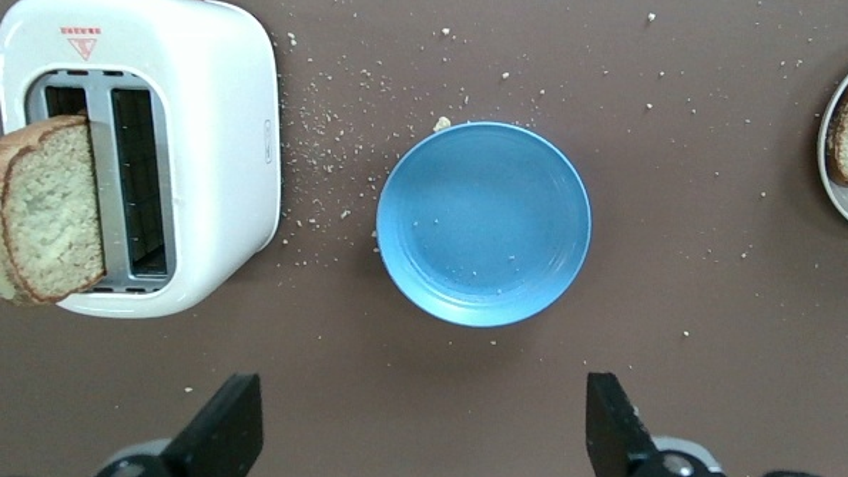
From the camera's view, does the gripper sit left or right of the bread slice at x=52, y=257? right
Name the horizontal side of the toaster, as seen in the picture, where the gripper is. right
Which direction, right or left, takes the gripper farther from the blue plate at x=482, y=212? left
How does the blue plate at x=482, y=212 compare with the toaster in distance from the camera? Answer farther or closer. farther
